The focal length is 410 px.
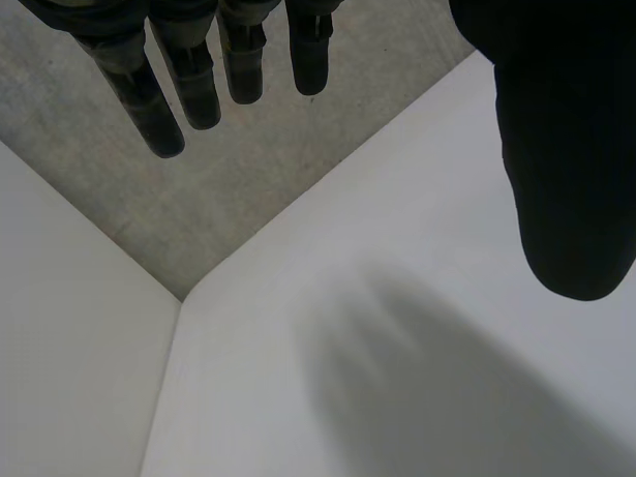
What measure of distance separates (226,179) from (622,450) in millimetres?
552

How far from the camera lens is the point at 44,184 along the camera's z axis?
539mm

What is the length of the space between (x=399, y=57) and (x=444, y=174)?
0.267 m

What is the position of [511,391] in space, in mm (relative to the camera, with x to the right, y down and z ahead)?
(93, 73, 191)

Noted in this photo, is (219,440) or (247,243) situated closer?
(219,440)

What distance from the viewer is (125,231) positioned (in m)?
0.606

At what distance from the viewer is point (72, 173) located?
56.8 centimetres

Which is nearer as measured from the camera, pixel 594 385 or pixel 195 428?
pixel 594 385

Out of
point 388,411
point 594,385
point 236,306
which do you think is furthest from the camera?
point 236,306

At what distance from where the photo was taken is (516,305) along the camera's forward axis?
0.229 meters

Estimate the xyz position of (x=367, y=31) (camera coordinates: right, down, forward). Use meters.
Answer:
(0.071, -0.297, 0.583)

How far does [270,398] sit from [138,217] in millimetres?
404

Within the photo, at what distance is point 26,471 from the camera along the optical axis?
271 mm

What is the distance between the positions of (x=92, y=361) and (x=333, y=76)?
1.556 feet

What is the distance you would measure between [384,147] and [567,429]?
1.499ft

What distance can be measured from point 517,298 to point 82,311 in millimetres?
416

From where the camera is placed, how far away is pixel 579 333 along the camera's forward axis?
0.629 feet

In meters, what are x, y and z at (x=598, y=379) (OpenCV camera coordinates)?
(0.121, 0.061, 0.171)

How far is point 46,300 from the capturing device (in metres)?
0.395

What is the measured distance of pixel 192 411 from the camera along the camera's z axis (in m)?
0.366

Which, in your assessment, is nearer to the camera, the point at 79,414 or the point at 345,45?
the point at 79,414

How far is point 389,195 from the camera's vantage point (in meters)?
0.466

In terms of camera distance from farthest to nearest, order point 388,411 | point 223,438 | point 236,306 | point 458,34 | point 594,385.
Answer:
point 458,34
point 236,306
point 223,438
point 388,411
point 594,385
